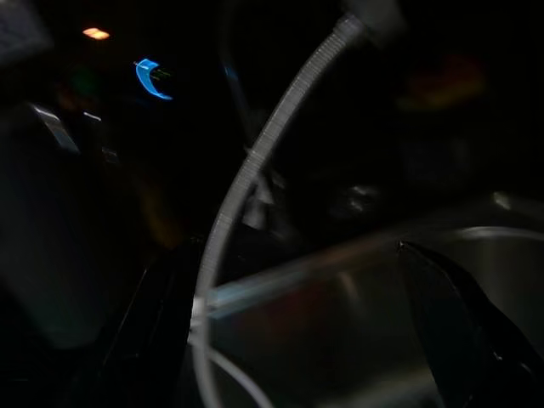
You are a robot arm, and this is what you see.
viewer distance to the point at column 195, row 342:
26.7 centimeters.
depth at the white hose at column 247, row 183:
29.8 centimeters.
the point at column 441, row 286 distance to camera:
8.5 centimeters.
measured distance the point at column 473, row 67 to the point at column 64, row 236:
47.5 centimeters.
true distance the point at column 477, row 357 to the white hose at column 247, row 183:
24.1 centimeters.
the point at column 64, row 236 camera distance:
32.8 centimeters.
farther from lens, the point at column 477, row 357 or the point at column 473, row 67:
The point at column 473, row 67.
